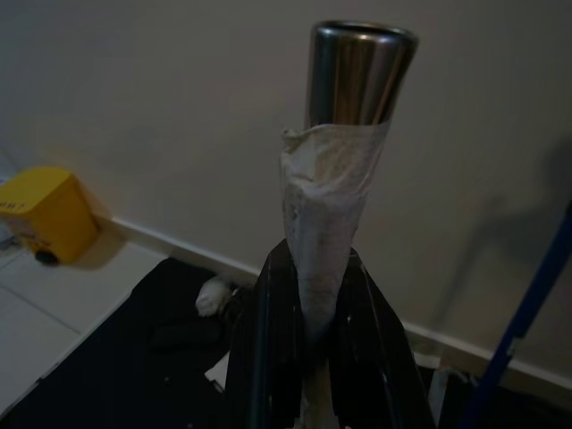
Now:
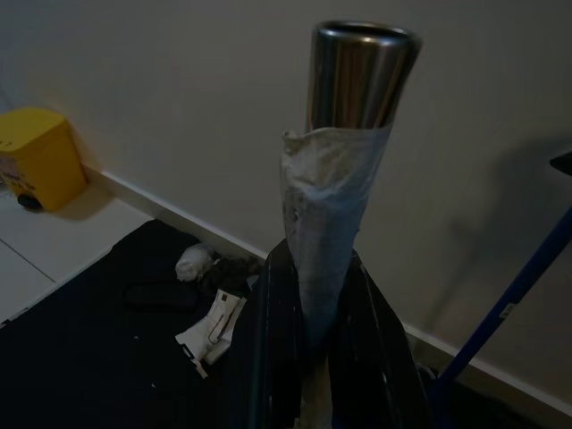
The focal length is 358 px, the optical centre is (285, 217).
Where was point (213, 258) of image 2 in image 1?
[231, 289]
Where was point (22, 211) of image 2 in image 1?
[40, 267]
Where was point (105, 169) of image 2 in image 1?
[114, 216]
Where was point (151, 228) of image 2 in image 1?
[166, 267]
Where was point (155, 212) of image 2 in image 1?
[168, 251]
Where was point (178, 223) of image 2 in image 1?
[192, 260]
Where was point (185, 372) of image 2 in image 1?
[220, 407]
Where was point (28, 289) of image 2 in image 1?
[55, 344]
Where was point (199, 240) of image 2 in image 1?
[215, 273]
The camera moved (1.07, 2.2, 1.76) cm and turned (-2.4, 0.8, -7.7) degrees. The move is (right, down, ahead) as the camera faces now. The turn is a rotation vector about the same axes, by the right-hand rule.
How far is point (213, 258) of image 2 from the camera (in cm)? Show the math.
In image 1: (231, 289)
Lens distortion: small
Without the rotation = (231, 289) rotated by (2.4, -0.8, 7.7) degrees = (218, 266)
Parallax in y = 266 - 258 = 8 px, too small to triangulate
Depth by eye ≈ 90.3 cm
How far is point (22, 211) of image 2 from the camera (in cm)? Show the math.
In image 1: (40, 267)
Lens distortion: small
Without the rotation = (40, 267) rotated by (2.4, -0.8, 7.7) degrees = (30, 218)
Parallax in x = 30 - 22 = 8 px, too small to triangulate
Depth by eye ≈ 100.4 cm
